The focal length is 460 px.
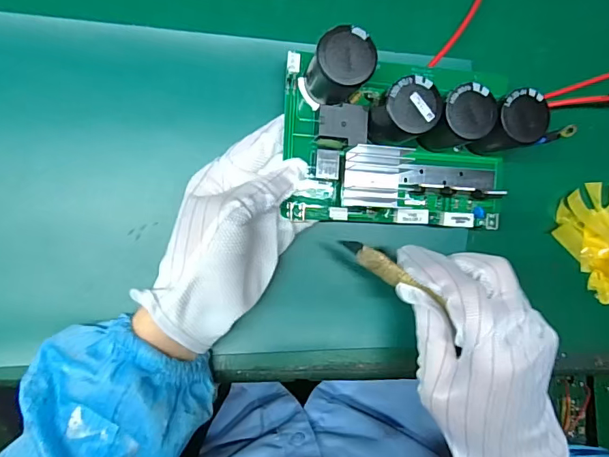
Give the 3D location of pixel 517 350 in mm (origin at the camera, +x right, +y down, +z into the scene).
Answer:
(115, 66, 243)

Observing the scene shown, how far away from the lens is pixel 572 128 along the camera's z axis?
1.152ft

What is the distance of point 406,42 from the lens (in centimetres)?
34.4

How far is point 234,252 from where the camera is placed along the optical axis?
0.27m

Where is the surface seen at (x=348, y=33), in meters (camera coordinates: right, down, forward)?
(0.025, -0.109, 0.257)

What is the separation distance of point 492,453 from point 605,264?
0.593ft

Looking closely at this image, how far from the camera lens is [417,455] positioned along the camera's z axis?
404 mm

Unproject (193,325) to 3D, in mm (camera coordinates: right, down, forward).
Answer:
(-64, 56, 273)

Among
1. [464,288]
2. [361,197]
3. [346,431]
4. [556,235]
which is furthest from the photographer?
[346,431]

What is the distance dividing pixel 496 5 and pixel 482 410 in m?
0.29

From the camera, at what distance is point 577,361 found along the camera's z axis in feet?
1.20

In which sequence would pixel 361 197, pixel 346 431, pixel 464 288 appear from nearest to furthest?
pixel 464 288, pixel 361 197, pixel 346 431

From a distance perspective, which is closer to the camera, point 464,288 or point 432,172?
point 464,288

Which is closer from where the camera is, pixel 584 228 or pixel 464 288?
pixel 464 288

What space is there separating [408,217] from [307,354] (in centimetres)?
12.0

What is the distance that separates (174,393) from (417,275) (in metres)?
0.16

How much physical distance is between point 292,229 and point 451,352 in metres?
0.13

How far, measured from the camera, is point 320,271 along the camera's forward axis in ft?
1.08

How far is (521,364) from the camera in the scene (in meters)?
0.24

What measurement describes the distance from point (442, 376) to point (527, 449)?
2.67 inches

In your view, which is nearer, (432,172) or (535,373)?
(535,373)

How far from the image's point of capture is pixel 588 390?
681 millimetres

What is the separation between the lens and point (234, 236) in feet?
0.86
